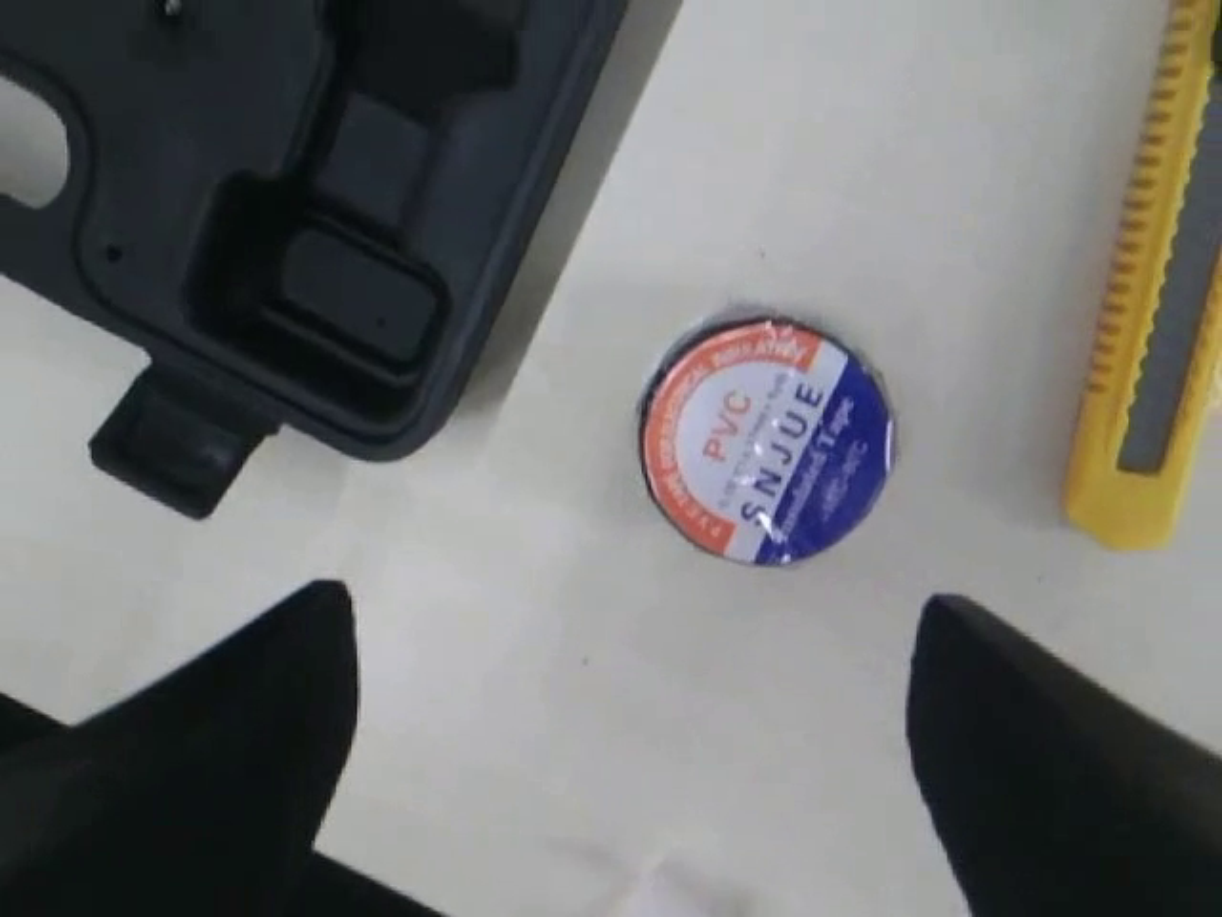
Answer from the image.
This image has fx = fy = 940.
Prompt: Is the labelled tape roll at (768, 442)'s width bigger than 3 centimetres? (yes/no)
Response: Yes

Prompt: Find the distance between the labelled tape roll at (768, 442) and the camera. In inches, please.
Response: 8 inches

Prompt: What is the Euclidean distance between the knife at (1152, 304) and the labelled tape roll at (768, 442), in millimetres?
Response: 79 millimetres

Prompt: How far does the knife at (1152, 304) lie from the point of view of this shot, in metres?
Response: 0.19 metres

